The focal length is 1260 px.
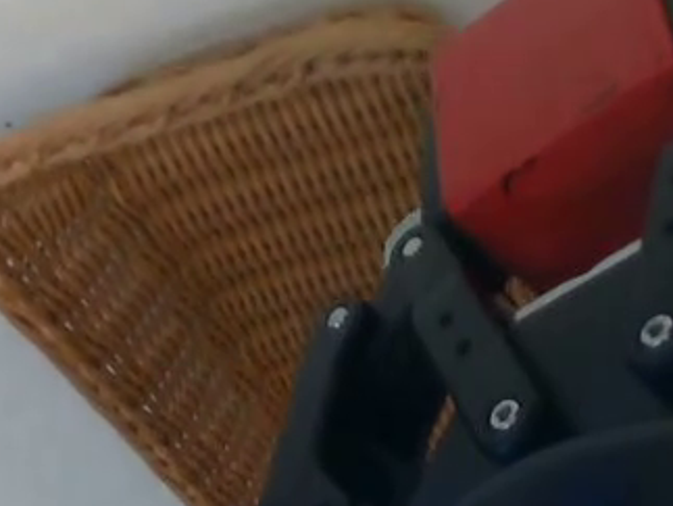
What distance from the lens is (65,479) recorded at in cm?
63.9

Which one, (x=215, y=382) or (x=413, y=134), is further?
(x=215, y=382)

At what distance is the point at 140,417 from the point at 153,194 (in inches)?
3.44

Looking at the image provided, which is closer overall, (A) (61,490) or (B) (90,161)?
(B) (90,161)

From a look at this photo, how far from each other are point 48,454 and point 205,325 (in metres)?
0.15

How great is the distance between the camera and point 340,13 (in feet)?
1.38

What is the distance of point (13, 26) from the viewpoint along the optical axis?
448 millimetres

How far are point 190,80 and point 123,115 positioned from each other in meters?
0.02

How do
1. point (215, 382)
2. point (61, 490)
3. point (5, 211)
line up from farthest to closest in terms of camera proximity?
point (61, 490) > point (215, 382) > point (5, 211)

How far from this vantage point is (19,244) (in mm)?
448

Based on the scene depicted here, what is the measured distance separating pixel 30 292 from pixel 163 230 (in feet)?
0.20

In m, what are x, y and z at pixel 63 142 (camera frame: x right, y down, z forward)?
(-0.083, -0.034, 0.396)

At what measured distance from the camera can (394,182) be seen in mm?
462

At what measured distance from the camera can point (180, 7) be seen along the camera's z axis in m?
0.43

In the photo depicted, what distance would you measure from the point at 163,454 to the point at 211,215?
0.10 meters

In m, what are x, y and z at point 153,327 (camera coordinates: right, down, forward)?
(-0.071, 0.029, 0.500)

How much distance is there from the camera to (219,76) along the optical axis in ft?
1.23

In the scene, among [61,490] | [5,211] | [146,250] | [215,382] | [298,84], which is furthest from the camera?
[61,490]

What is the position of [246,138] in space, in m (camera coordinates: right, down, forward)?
(-0.032, -0.041, 0.457)

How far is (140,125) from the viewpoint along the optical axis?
38.9 cm

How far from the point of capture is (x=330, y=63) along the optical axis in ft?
1.19

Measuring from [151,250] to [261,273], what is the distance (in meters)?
0.04
